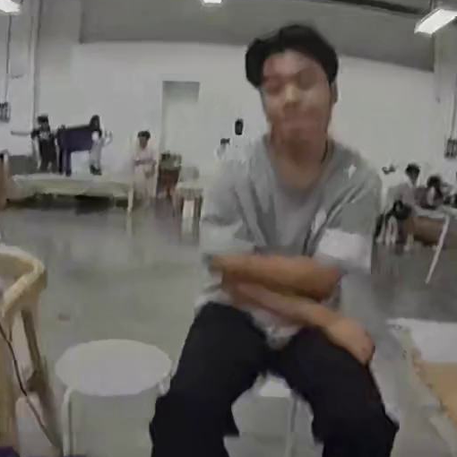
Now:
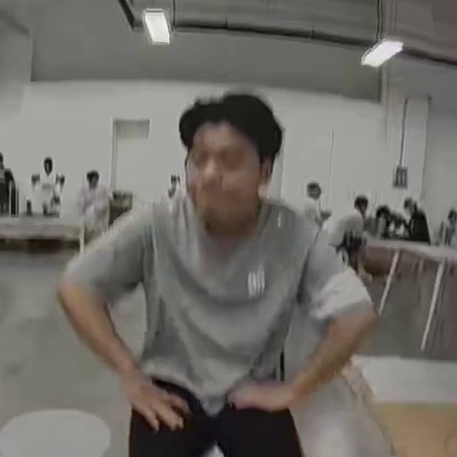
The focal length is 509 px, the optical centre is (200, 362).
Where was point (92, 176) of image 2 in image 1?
[143, 135]
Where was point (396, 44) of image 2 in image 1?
[450, 13]
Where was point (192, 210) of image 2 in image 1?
[261, 141]
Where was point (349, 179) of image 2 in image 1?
[401, 147]
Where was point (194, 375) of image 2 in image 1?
[256, 307]
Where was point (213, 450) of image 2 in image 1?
[269, 380]
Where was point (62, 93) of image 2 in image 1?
[112, 53]
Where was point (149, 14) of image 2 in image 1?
out of view
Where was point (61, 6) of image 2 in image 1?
out of view
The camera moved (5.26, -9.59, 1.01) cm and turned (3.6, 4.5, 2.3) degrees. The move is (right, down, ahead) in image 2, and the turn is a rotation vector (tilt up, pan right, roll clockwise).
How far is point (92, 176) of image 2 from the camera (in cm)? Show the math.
Same point in image 1: (143, 135)
Lens distortion: too large to triangulate
Depth ≈ 708.9 cm
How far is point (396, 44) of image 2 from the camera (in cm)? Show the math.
Same point in image 1: (450, 13)
Lens distortion: too large to triangulate
Depth ≈ 599.6 cm
